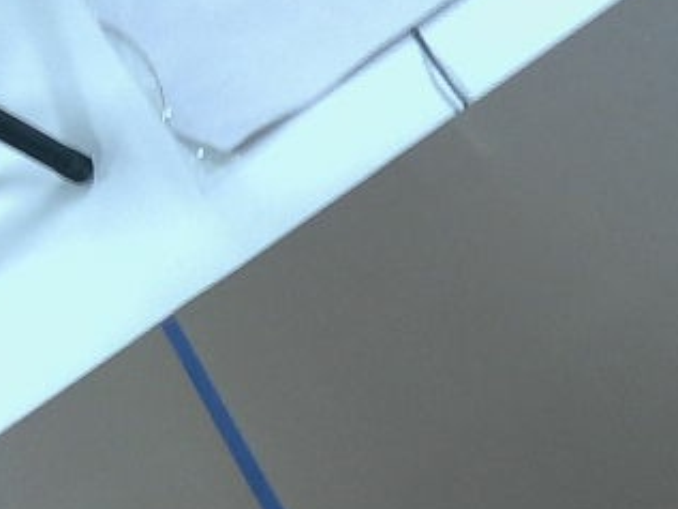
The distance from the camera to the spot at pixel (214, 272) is 25.4 inches.
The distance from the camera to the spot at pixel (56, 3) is 32.6 inches.
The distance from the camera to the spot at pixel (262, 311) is 20.6 inches.
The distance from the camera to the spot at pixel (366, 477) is 18.2 inches.
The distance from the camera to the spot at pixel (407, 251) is 20.4 inches.
